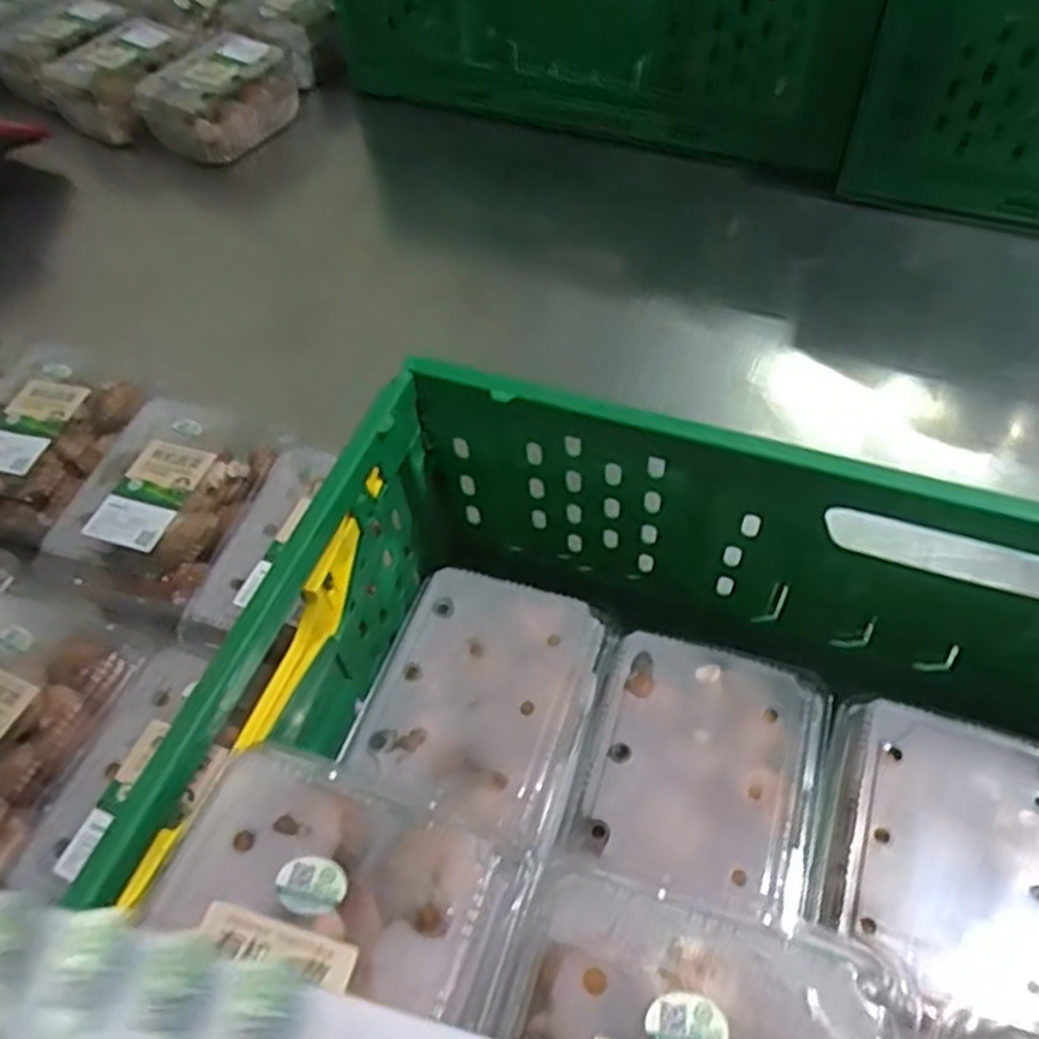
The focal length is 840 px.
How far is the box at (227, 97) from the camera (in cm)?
94.4
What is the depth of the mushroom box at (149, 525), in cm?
62.6
